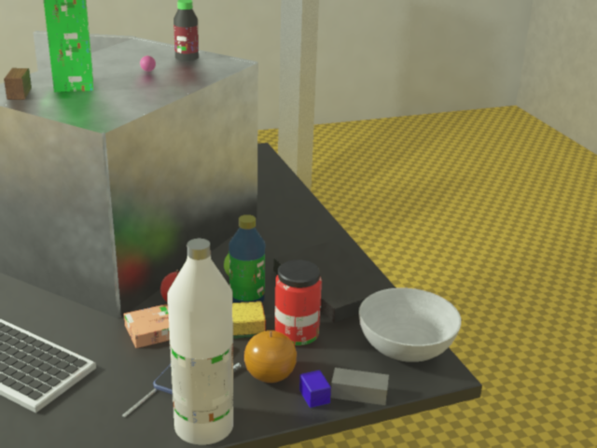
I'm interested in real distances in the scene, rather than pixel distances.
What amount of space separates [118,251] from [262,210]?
507 mm

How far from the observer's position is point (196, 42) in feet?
5.39

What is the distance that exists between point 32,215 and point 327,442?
1.26 meters

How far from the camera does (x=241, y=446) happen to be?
119.8 centimetres

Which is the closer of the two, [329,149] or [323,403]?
[323,403]

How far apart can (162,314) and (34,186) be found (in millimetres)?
317

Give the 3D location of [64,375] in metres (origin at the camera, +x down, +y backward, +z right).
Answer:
(0.240, -1.289, -0.370)

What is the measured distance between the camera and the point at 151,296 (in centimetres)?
152.7

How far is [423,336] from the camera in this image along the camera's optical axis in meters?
1.43

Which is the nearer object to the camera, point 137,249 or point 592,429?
point 137,249

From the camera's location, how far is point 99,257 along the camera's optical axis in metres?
1.42

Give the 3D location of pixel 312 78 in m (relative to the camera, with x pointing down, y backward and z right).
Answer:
(-0.595, -3.341, 0.056)

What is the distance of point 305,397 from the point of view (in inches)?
50.26

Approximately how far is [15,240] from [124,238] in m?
0.25

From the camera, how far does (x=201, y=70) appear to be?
1597mm

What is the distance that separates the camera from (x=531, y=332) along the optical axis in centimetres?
289.5

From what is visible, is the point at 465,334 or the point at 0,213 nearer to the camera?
the point at 0,213

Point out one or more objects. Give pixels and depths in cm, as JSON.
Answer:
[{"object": "bowl", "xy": [409, 323], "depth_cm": 145.3}]
